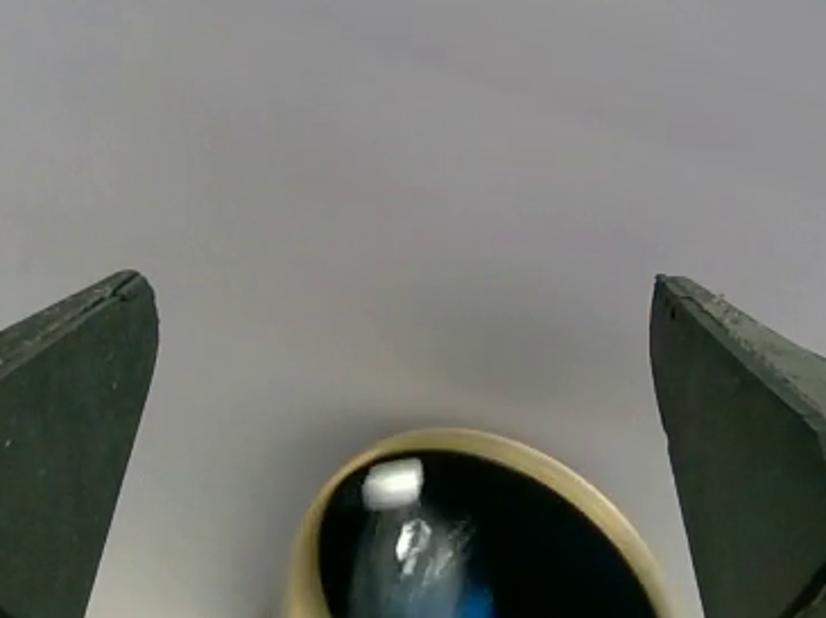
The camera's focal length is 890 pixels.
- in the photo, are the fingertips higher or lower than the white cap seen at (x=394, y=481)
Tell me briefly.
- In the photo, the fingertips appear higher than the white cap seen at (x=394, y=481).
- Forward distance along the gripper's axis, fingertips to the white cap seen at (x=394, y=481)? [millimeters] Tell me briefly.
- Something like 114 millimetres.
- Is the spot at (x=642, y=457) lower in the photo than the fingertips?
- Yes.
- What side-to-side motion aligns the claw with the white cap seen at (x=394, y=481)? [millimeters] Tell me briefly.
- Best guess: 16 millimetres to the left.
